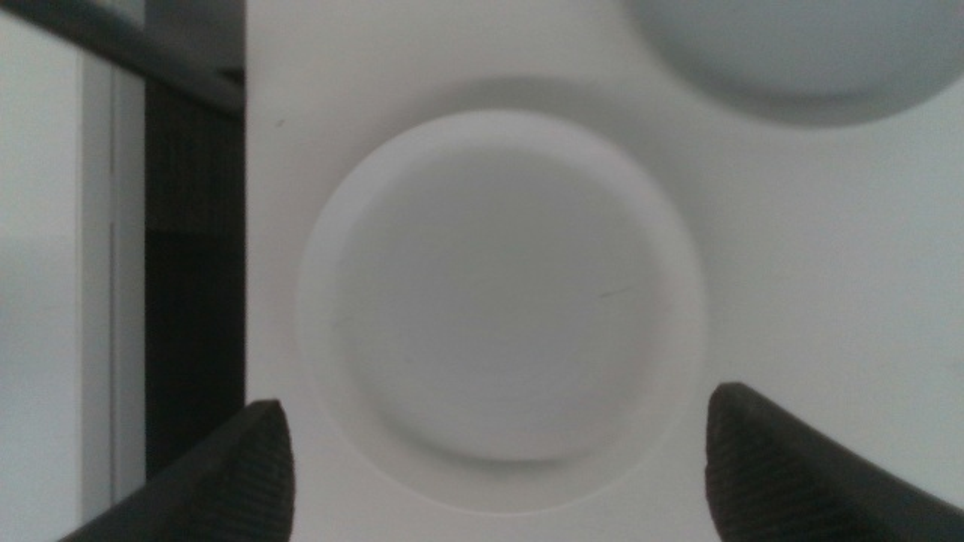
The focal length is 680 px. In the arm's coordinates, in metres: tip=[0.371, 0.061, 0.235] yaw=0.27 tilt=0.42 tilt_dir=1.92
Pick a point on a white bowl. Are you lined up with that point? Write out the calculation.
White bowl: pixel (505, 286)
Spot straight below the gripper: (511, 358)
Gap right in the image: about -0.002 m
Gap up in the image: about 0.035 m
Image right, in the arm's axes = (cos(yaw), sin(yaw)) = (cos(0.27), sin(0.27)) = (0.964, 0.267)
Image up, in the arm's axes = (-sin(yaw), cos(yaw)) = (-0.267, 0.964)
Move = gap right * image right + gap up * image up = -0.002 * (0.964, 0.267) + 0.035 * (-0.267, 0.964) = (-0.011, 0.033) m
Target = tip + move = (0.371, 0.061) + (-0.011, 0.033) = (0.360, 0.094) m
Length of the move = sqrt((-0.011)^2 + 0.033^2) = 0.035 m
Lined up (within 0.02 m)? 0.035 >= 0.02, so no
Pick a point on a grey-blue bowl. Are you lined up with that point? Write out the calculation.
Grey-blue bowl: pixel (797, 54)
Spot straight below the gripper: (511, 358)
Gap right in the image: about 0.139 m
Gap up in the image: about 0.140 m
Image right, in the arm's axes = (cos(yaw), sin(yaw)) = (cos(0.27), sin(0.27)) = (0.964, 0.267)
Image up, in the arm's axes = (-sin(yaw), cos(yaw)) = (-0.267, 0.964)
Move = gap right * image right + gap up * image up = 0.139 * (0.964, 0.267) + 0.140 * (-0.267, 0.964) = (0.097, 0.172) m
Target = tip + move = (0.371, 0.061) + (0.097, 0.172) = (0.468, 0.233) m
Length of the move = sqrt(0.097^2 + 0.172^2) = 0.197 m
Lined up (within 0.02 m)? 0.197 >= 0.02, so no
